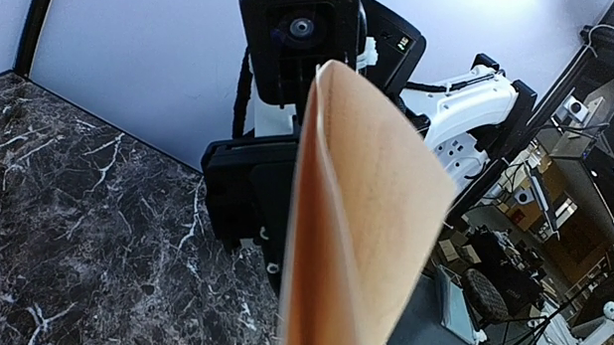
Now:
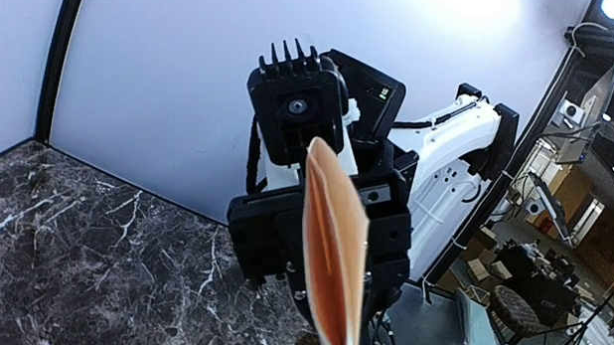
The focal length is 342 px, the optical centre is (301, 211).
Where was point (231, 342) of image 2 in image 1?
[212, 304]
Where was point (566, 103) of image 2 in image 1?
[572, 99]
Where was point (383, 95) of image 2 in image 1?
moved
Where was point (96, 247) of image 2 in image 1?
[71, 190]
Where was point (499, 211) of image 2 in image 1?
[490, 195]
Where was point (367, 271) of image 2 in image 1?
moved
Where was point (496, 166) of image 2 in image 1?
[505, 145]
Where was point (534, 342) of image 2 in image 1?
[498, 329]
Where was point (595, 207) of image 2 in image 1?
[568, 206]
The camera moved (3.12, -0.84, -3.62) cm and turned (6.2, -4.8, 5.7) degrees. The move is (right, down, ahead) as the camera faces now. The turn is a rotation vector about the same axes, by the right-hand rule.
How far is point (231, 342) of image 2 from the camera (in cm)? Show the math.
In image 1: (212, 304)
Lens distortion: too large to triangulate
Depth by eye ≈ 44.4 cm
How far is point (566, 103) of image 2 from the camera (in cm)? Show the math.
In image 1: (572, 99)
Lens distortion: too large to triangulate
Depth by eye ≈ 57.8 cm
